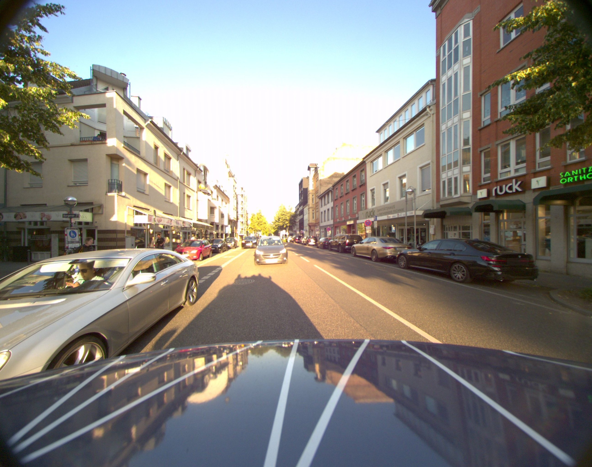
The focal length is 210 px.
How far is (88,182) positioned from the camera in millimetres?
12858

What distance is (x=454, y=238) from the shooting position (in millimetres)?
12124

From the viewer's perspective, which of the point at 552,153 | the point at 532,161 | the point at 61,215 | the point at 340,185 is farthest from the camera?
the point at 340,185

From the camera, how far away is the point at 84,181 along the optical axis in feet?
43.4

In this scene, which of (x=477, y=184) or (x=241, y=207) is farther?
(x=241, y=207)

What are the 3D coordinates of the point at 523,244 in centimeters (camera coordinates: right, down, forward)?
(960, 37, 881)

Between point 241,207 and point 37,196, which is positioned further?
point 241,207

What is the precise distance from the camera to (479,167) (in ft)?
34.6

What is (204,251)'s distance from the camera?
14611mm

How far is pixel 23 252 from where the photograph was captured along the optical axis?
43.9 ft

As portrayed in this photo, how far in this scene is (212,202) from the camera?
33.8m

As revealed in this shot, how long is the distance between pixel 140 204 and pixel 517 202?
2177 cm

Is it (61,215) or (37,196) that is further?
(37,196)

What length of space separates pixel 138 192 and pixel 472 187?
21.3 meters

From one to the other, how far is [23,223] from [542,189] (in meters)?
28.1

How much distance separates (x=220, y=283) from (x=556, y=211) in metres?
12.6

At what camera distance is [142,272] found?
3.37 m

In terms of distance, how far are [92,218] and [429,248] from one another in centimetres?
1855

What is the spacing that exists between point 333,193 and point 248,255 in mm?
21846

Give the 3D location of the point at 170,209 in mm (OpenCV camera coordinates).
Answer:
(-11990, -2483, 19620)

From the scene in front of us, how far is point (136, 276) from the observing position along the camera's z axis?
10.7 ft

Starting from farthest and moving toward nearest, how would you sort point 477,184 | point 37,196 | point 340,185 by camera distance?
point 340,185 → point 37,196 → point 477,184

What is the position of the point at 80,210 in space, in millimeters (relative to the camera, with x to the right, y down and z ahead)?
(-13626, -1610, 13061)
